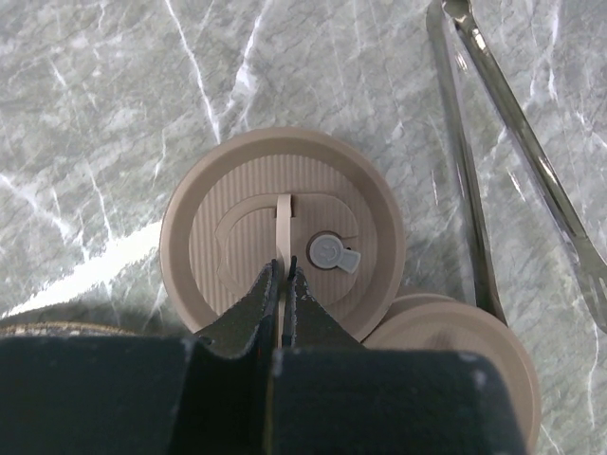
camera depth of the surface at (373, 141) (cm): 24.5
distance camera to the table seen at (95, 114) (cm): 21.7
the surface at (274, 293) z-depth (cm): 11.2
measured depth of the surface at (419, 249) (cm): 25.5
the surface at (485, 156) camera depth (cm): 25.8
